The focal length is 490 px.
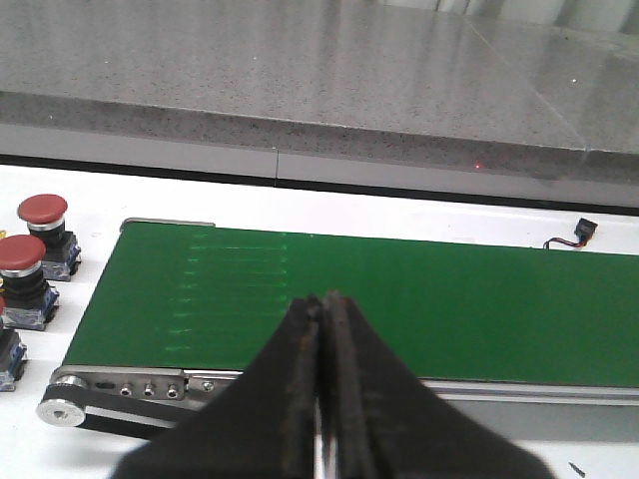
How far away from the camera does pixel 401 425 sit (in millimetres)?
65

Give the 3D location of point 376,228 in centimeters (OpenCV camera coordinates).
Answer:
(6.7, 1.3, 57.9)

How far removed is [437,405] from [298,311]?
0.04 m

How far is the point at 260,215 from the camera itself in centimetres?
57.2

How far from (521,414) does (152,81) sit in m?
0.53

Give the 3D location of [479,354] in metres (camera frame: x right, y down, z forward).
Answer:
(0.115, 0.099, 0.356)

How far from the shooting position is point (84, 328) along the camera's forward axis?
33.2cm

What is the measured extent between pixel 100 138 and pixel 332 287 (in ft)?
1.18

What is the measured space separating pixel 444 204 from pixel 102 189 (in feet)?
1.38

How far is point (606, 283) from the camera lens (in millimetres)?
434

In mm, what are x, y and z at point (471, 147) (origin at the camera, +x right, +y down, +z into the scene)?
(182, -84, 590)

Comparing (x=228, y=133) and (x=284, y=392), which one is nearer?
(x=284, y=392)

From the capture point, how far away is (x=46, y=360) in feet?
1.27

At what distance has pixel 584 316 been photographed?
15.70 inches

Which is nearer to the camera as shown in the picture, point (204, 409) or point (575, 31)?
point (204, 409)

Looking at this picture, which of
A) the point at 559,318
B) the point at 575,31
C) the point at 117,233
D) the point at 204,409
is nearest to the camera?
the point at 204,409

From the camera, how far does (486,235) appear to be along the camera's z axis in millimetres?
594

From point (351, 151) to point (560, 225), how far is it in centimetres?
28.6

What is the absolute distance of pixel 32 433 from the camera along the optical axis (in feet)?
1.12

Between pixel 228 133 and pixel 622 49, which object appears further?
pixel 622 49

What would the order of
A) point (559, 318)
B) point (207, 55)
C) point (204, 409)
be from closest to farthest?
1. point (204, 409)
2. point (559, 318)
3. point (207, 55)

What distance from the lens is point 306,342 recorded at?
3.67 inches
